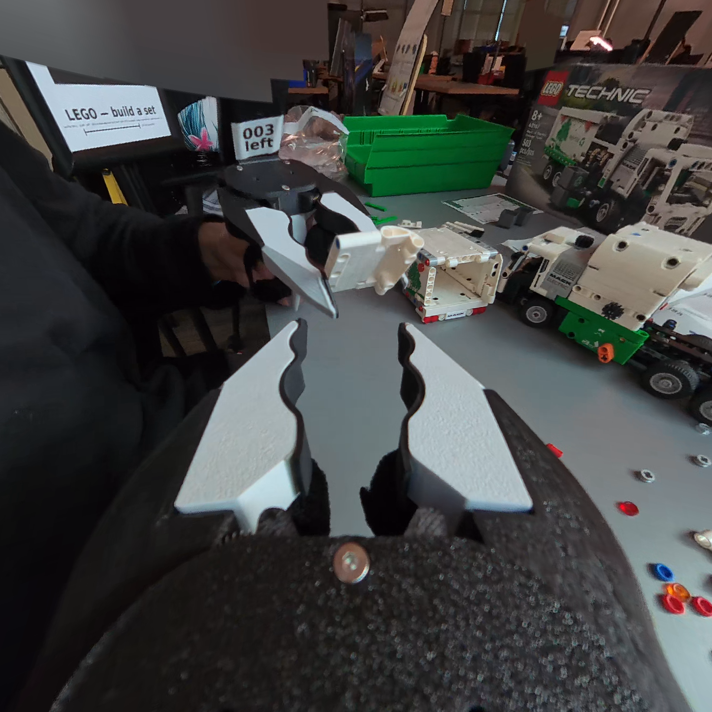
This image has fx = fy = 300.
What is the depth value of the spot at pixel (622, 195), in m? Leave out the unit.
0.434

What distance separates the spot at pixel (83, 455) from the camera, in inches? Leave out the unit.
8.5

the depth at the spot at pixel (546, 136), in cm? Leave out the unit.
50.7

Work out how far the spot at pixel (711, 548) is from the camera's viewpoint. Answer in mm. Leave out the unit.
164

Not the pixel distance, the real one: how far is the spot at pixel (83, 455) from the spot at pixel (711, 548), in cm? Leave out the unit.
39.6

